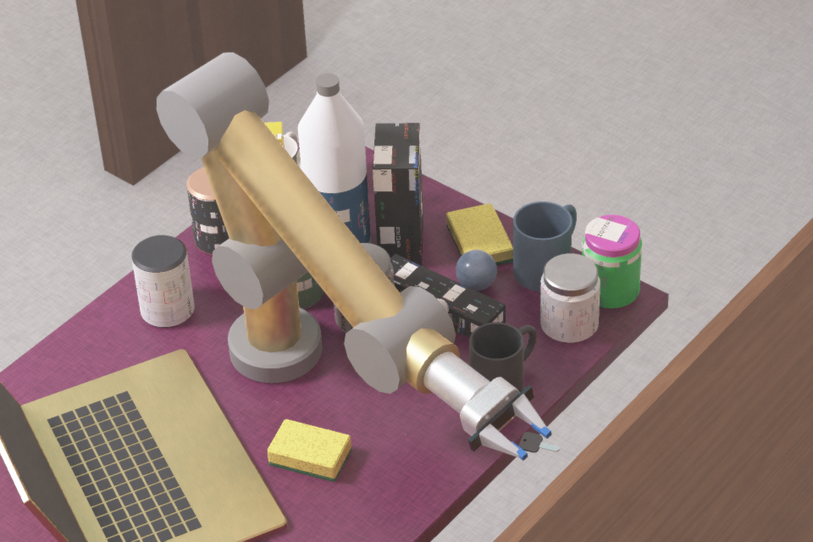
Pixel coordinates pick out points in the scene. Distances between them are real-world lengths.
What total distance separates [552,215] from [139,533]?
0.735 meters

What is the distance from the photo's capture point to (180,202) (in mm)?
4527

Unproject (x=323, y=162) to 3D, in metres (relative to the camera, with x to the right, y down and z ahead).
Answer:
(-0.109, -0.144, 2.787)

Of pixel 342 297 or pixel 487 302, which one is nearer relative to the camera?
pixel 342 297

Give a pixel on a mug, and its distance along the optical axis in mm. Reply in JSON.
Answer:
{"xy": [500, 351], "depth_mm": 2760}

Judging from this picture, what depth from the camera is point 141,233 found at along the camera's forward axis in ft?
14.625

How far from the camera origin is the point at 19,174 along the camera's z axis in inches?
181.82

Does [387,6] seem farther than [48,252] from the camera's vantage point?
Yes

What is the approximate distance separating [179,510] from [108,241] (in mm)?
1904

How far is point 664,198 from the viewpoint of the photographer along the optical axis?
4484 millimetres

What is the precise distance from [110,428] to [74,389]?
0.302 ft

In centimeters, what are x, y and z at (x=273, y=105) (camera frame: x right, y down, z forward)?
(-30.2, -37.5, 476.9)

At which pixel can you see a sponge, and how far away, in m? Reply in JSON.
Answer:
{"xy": [309, 450], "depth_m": 2.647}

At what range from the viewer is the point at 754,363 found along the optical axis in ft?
8.123

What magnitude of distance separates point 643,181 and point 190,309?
6.103 ft

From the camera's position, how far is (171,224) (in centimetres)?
447.5

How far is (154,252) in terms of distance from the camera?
2812 mm

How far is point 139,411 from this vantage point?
273.2 centimetres

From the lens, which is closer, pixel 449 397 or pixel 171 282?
pixel 449 397
